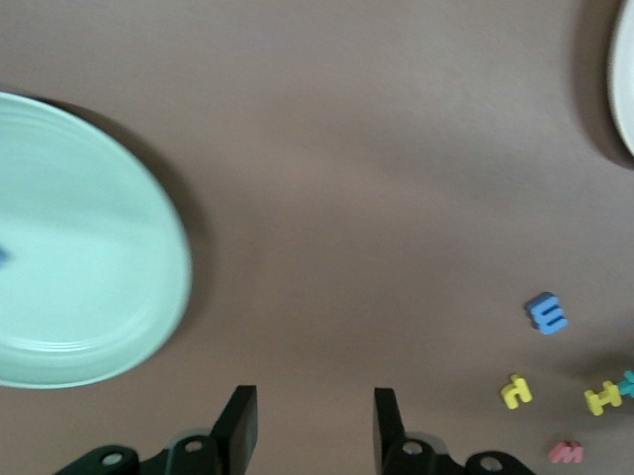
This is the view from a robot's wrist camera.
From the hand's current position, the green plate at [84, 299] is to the left.
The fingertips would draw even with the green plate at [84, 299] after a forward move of 14.4 centimetres.
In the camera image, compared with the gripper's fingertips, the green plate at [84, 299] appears higher.
